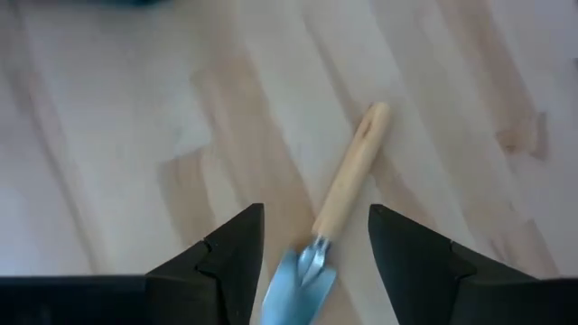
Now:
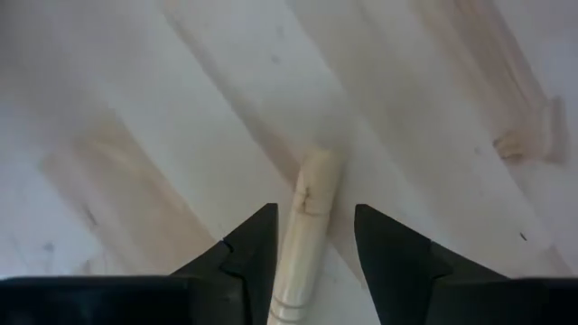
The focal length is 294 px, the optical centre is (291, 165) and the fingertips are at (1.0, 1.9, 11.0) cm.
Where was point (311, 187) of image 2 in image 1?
[371, 126]
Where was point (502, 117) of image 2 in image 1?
[504, 118]
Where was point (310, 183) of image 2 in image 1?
[370, 123]
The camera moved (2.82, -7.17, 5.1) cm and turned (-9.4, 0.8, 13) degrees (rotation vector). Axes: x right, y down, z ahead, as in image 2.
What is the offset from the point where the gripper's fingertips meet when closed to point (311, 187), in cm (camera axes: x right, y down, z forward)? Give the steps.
Match in image 1: (371, 126)
Lens distortion: small
Without the rotation = (371, 126) rotated by (9.4, -0.8, -13) degrees = (353, 58)
Parallax in y = 58 - 187 = -129 px
Pixels from centre = 58 - 165 = -107 px
Depth = (focal length · move down - pixels from centre · move ahead) / parallax = (294 · (-7.17) - (-107) · 5.1) / (-129) = (-2107.98 - (-545.7)) / (-129) = -1562.28 / (-129) = 12.1 cm
Right of the camera = (x - centre x) · depth / focal length = (311 - 291) · 12.1 / 294 = 0.8 cm
Down from the camera = (y - centre y) · depth / focal length = (187 - 165) · 12.1 / 294 = 0.9 cm
Offset = (right, down, depth) - fingertips = (0.8, 0.9, 12.1) - (1.0, 1.9, 11.0) = (-0.2, -1.0, 1.1) cm
Between the fingers? maybe
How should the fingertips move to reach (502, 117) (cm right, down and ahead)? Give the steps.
Match in image 1: (504, 118)
Lens distortion: small
Without the rotation = (504, 118) rotated by (9.4, -0.8, -13) degrees = (487, 18)
Parallax in y = 18 - 117 = -99 px
Pixels from centre = 18 - 165 = -147 px
Depth = (focal length · move down - pixels from centre · move ahead) / parallax = (294 · (-7.17) - (-147) · 5.1) / (-99) = (-2107.98 - (-749.7)) / (-99) = -1358.28 / (-99) = 13.7 cm
Right of the camera ≈ 10.0 cm
Down from the camera ≈ -2.2 cm
Offset = (right, down, depth) - fingertips = (10.0, -2.2, 13.7) - (1.0, 1.9, 11.0) = (9.0, -4.1, 2.7) cm
Between the fingers? no
